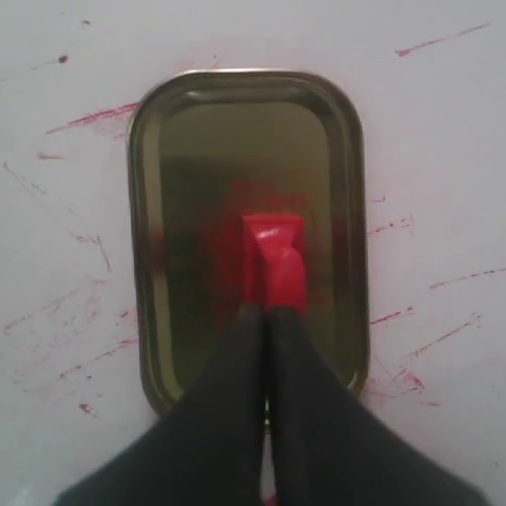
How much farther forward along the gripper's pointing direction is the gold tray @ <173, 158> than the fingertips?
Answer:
The gold tray @ <173, 158>: 9.6 centimetres.
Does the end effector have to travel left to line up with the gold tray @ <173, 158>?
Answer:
Yes.
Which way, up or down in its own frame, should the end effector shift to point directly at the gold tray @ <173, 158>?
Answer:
Shift up.
